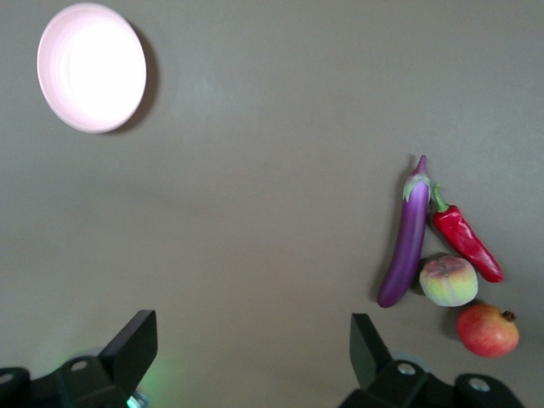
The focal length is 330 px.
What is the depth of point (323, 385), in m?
0.61
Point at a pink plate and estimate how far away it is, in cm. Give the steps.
Pixel: (91, 59)
Edge pixels: (37, 68), (145, 68)
Apparent span = 145 - 37 = 108 px
Real span ~ 18.5 cm
Distance = focal length * real span / apparent span = 330 * 18.5 / 108 = 56.5 cm
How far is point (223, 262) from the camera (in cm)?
59.3
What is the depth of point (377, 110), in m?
0.51
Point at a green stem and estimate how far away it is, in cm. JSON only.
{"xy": [440, 206], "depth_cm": 50.2}
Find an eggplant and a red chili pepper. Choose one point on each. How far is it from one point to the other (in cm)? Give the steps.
Eggplant: pixel (403, 267), depth ~ 51.3 cm
Red chili pepper: pixel (448, 220), depth ~ 49.8 cm
Gap across the image ~ 9.7 cm
Depth gap = 51.3 - 49.8 = 1.5 cm
Straight-line distance = sqrt(gap across the image**2 + depth gap**2) = sqrt(9.7**2 + 1.5**2) = 9.8 cm
